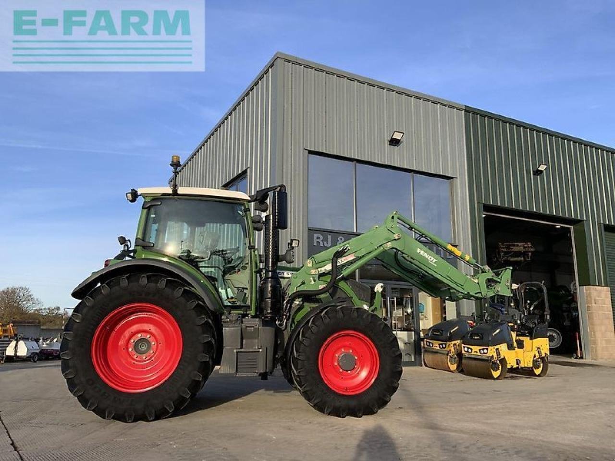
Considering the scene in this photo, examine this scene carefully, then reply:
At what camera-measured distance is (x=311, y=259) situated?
6.73m

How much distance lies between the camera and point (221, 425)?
5031 mm

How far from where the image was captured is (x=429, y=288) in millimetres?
8422

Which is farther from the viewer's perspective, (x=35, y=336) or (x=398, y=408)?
(x=35, y=336)

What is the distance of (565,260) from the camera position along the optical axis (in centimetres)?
2539

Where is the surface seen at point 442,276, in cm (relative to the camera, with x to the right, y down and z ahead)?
(225, 77, 793)

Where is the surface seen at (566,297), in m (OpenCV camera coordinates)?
(11.45, 2.94, 20.97)

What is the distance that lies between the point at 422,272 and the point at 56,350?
2640 cm

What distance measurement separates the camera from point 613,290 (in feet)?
56.1

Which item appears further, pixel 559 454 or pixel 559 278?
pixel 559 278

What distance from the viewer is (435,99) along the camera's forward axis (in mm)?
14383

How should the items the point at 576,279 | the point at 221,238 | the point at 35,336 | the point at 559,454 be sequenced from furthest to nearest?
the point at 35,336
the point at 576,279
the point at 221,238
the point at 559,454

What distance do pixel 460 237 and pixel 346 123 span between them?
490 cm

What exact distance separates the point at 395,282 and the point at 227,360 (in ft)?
27.5

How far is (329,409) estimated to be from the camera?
5.40m

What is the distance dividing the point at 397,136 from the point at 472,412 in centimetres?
869

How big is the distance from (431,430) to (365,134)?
30.6 feet

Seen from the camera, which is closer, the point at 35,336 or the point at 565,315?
the point at 565,315

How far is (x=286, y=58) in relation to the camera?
11.9m

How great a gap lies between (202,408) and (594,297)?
1538 cm

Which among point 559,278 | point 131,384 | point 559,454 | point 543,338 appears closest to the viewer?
point 559,454

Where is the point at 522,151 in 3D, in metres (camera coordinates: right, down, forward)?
(7.17, -2.65, 15.83)

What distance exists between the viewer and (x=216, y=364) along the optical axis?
5.60 m
